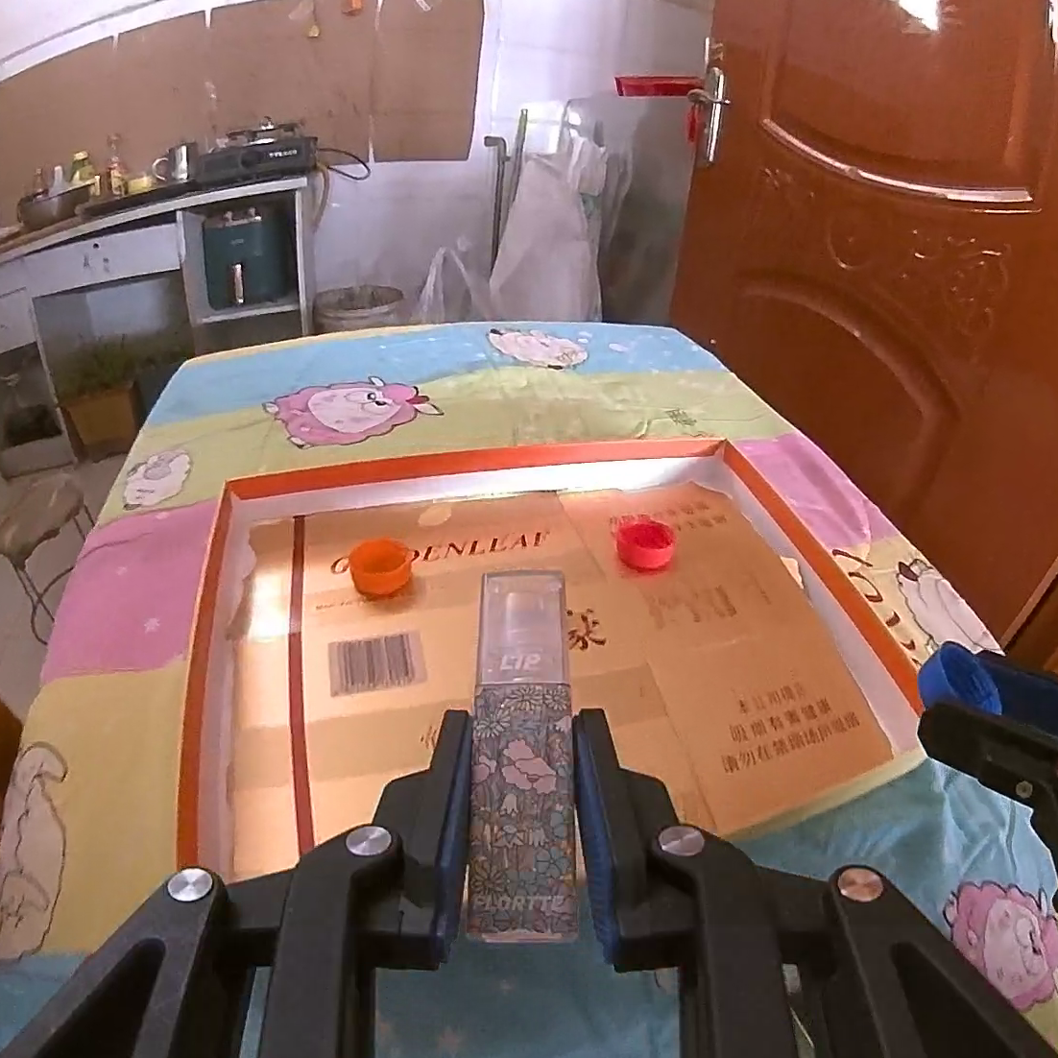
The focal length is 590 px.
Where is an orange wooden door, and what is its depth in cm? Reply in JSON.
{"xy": [966, 287], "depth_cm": 44.5}
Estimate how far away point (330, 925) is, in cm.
6.1
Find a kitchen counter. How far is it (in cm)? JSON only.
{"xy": [148, 212], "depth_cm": 104.1}
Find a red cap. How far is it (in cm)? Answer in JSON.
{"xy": [647, 545], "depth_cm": 29.6}
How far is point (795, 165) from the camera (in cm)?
62.7
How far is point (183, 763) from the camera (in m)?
0.170
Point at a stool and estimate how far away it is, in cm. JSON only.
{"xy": [38, 519], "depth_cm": 85.1}
